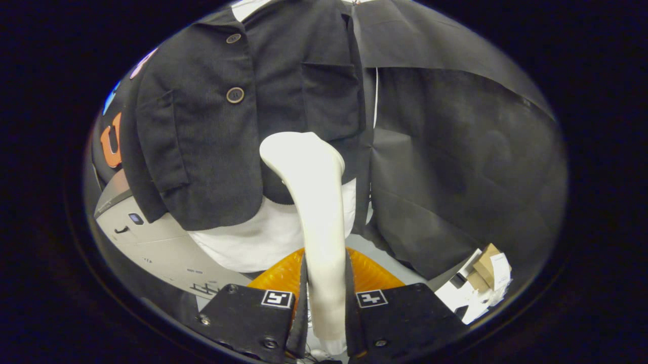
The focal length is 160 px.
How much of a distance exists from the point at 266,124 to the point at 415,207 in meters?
0.908

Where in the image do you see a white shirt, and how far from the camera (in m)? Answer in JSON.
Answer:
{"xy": [253, 237], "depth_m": 0.237}

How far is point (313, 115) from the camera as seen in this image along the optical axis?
21.5 cm

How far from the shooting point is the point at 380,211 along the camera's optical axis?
104.7 cm

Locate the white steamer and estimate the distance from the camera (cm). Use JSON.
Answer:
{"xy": [316, 212], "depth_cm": 12.5}

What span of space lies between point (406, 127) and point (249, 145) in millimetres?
780

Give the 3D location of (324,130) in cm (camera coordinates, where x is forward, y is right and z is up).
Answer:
(23.4, -0.6, 9.3)

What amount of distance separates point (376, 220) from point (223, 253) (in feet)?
3.498

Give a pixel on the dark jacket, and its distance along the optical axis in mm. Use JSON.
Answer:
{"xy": [212, 126], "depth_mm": 145}

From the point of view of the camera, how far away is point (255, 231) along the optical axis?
9.32 inches

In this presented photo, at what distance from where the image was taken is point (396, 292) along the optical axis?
0.201 ft

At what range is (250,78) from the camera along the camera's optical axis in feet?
0.461

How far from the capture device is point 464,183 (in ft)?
1.766

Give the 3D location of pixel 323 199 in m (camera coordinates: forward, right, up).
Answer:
(0.130, -0.004, -0.014)

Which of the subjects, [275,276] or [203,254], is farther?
[203,254]

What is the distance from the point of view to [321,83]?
0.636 feet

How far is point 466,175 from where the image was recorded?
0.517m

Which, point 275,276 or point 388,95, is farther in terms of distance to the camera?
point 388,95

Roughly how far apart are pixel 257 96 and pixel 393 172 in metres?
0.852

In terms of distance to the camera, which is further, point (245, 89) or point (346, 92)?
point (346, 92)
